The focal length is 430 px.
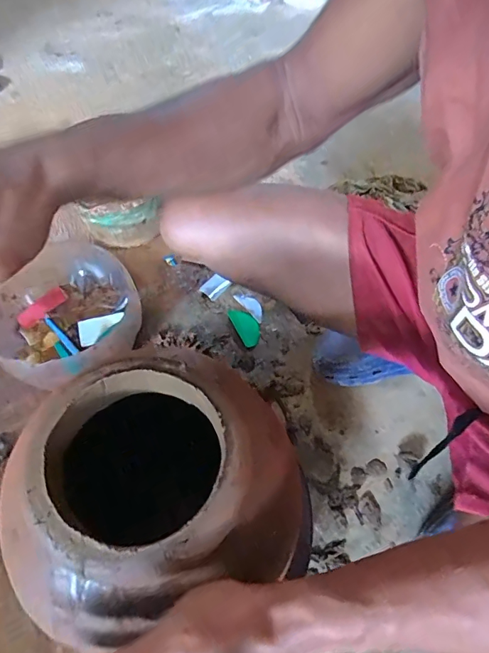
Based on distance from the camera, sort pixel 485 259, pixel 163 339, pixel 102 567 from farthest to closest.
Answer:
1. pixel 163 339
2. pixel 485 259
3. pixel 102 567

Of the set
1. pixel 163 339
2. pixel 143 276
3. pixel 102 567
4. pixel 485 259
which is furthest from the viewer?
pixel 143 276

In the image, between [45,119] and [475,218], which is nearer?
[475,218]

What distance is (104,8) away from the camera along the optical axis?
55.56 inches

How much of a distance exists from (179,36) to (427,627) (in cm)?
156.2

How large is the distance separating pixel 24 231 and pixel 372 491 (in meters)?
0.603

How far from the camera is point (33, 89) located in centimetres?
120.6

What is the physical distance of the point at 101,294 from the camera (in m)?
0.832

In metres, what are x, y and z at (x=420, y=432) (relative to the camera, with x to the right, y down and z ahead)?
(0.288, 0.174, 0.703)

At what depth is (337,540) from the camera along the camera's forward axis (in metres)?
0.623

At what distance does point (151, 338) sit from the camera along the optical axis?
782mm

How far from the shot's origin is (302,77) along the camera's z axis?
34.5 centimetres

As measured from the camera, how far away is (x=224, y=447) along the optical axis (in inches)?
11.14

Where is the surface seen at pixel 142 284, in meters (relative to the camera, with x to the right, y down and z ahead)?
(-0.202, -0.084, 0.852)

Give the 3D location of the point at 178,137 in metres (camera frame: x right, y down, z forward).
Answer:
(-0.048, -0.138, 0.315)

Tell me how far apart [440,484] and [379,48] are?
622 millimetres

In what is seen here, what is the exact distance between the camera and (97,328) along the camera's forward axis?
0.774 m

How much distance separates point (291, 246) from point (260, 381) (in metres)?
0.303

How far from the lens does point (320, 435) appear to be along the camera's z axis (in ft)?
2.318

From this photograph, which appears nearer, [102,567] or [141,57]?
[102,567]

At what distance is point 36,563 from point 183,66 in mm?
1292

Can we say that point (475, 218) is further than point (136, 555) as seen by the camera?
Yes

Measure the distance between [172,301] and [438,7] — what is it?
0.659 m
